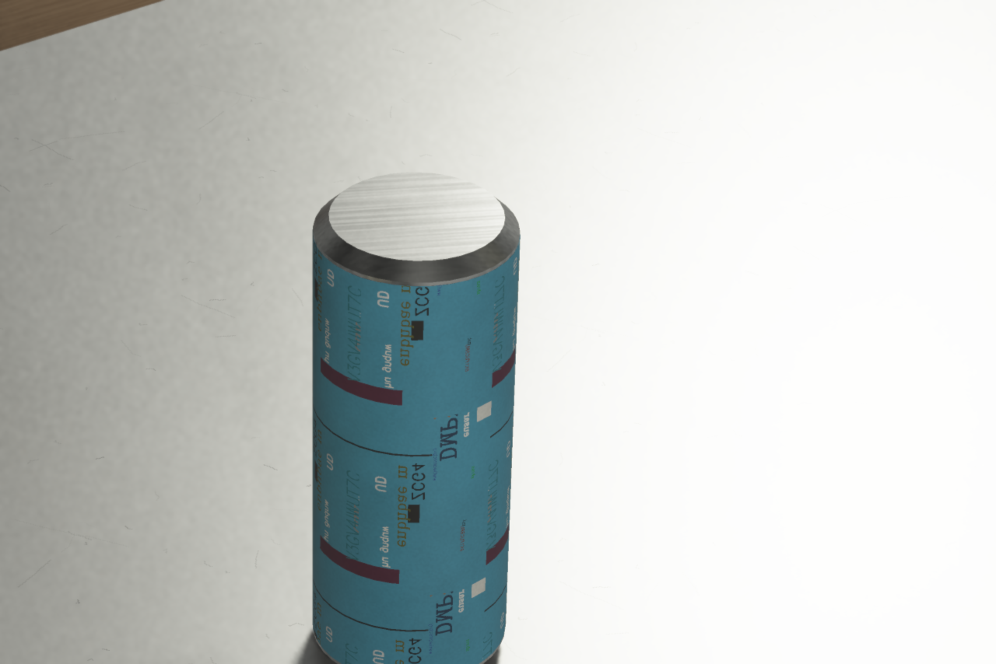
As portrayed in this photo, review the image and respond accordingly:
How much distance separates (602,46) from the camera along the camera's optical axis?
49.84 inches

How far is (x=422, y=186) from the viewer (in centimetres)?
90.5

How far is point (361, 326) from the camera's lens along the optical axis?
34.76 inches

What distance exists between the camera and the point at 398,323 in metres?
0.879

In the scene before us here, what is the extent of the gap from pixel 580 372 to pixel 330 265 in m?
0.211

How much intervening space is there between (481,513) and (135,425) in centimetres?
16.7

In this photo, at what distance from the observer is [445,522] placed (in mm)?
913

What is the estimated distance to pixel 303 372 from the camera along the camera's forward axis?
1075 mm

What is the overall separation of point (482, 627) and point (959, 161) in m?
0.337

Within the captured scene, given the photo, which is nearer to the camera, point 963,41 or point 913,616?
point 913,616

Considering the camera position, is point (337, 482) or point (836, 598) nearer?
point (337, 482)

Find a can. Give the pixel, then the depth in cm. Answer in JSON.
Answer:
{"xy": [412, 420], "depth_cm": 89.4}

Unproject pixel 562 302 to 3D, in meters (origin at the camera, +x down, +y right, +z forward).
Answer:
(-0.010, 0.021, 1.115)

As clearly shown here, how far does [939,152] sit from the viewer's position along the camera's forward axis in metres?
1.206

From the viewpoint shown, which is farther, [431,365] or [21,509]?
[21,509]

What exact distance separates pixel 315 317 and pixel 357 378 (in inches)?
0.82

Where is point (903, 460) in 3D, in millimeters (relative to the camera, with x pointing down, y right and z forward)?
(38, 121, 1044)

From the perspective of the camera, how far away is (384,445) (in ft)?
2.949
